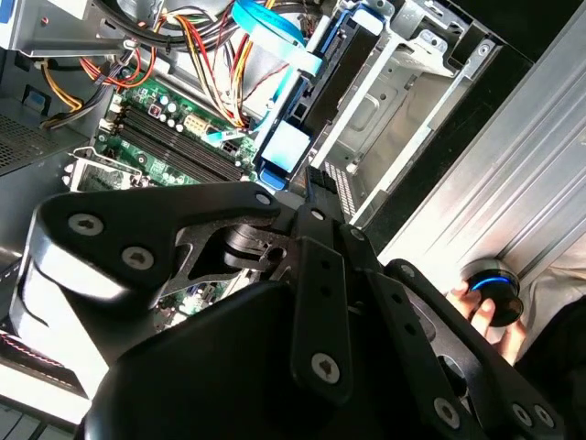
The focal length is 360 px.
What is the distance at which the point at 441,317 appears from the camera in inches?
4.32

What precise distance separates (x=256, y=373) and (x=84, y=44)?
11.63 inches

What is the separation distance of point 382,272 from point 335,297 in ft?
0.128

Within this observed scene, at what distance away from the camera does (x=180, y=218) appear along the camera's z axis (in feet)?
0.290

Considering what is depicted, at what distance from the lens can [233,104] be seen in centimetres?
26.7

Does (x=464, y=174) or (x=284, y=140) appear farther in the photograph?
(x=464, y=174)

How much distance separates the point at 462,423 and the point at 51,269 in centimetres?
8.3

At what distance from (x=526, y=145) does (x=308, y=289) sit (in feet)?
1.271

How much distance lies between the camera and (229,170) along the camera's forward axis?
1.224 ft

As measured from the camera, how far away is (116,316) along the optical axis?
2.82 inches

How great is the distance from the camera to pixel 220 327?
72 mm

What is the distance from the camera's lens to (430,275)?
1.452 ft

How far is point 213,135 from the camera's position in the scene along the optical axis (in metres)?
0.319

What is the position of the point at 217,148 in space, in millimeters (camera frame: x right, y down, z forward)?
(-76, -71, 369)

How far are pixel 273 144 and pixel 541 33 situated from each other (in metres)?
0.150

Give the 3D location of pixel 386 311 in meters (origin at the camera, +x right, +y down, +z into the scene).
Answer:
(0.024, 0.023, 0.090)

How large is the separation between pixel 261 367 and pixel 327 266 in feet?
0.117

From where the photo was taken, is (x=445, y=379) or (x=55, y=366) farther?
(x=55, y=366)

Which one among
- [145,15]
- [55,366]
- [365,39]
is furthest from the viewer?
[55,366]

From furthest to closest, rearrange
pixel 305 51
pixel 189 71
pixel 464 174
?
pixel 464 174 → pixel 189 71 → pixel 305 51

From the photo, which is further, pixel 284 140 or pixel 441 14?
pixel 284 140

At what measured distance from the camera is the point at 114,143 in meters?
0.373

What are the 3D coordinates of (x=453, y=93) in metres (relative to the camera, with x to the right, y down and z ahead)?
(0.089, -0.068, 0.197)
